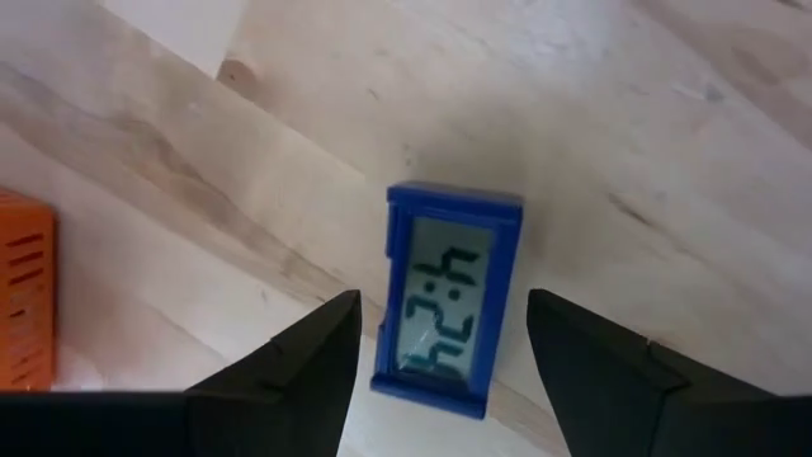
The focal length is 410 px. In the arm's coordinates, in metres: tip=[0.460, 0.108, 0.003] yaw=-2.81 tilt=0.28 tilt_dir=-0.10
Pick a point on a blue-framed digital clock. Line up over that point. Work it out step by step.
Blue-framed digital clock: pixel (454, 226)
Spot straight below the gripper: (447, 303)
Error right in the image ≈ 0.001 m
Error up in the image ≈ 0.021 m
Image right, in the arm's axes = (cos(yaw), sin(yaw)) = (cos(-2.81), sin(-2.81)) = (-0.946, -0.326)
Image up, in the arm's axes = (-sin(yaw), cos(yaw)) = (0.326, -0.946)
Move = error right * image right + error up * image up = 0.001 * (-0.946, -0.326) + 0.021 * (0.326, -0.946) = (0.006, -0.020) m
Target = tip + move = (0.460, 0.108) + (0.006, -0.020) = (0.466, 0.088) m
Distance to move = sqrt(0.006^2 + (-0.020)^2) = 0.021 m
Lined up already (within 0.02 m)? 0.021 >= 0.02, so no
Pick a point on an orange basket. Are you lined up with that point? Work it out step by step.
Orange basket: pixel (27, 216)
Spot straight below the gripper: (447, 303)
Error right in the image ≈ -0.148 m
Error up in the image ≈ 0.017 m
Image right, in the arm's axes = (cos(yaw), sin(yaw)) = (cos(-2.81), sin(-2.81)) = (-0.946, -0.326)
Image up, in the arm's axes = (-sin(yaw), cos(yaw)) = (0.326, -0.946)
Move = error right * image right + error up * image up = -0.148 * (-0.946, -0.326) + 0.017 * (0.326, -0.946) = (0.146, 0.032) m
Target = tip + move = (0.460, 0.108) + (0.146, 0.032) = (0.606, 0.140) m
Distance to move = sqrt(0.146^2 + 0.032^2) = 0.149 m
Lined up (within 0.02 m)? 0.149 >= 0.02, so no
